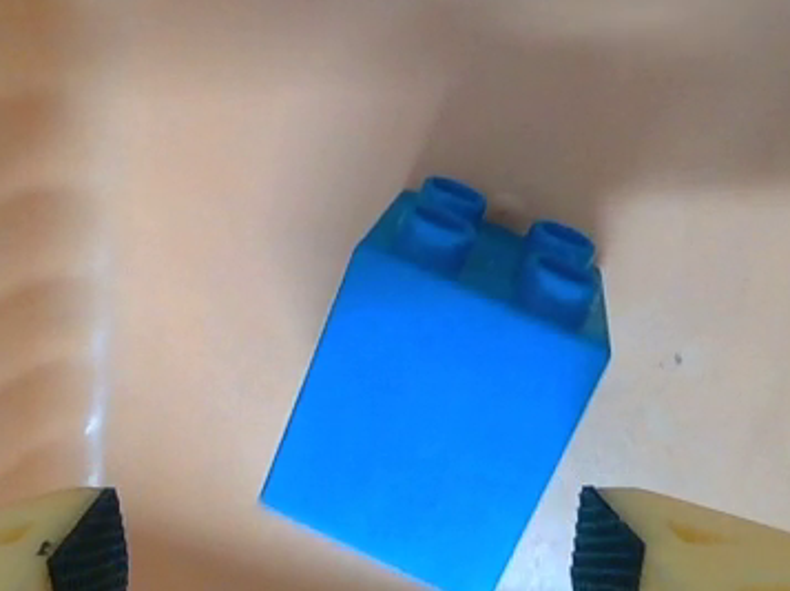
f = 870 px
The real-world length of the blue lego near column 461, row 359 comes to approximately 48 mm.
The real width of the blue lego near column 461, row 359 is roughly 31 mm.
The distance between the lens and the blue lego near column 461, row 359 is 102 mm.
